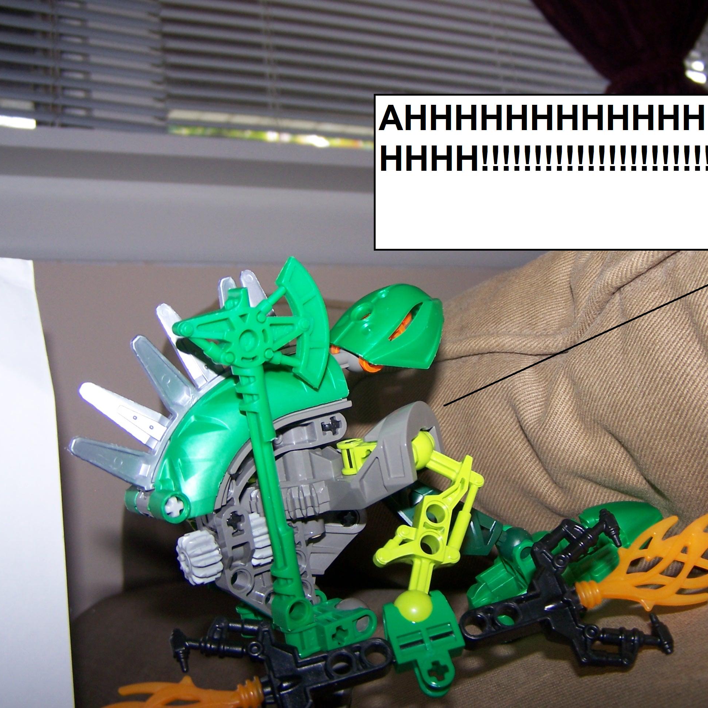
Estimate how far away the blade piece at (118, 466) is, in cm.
24.2
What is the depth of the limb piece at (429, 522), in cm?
26.2
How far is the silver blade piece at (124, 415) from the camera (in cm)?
24.8
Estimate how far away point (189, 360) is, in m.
0.256
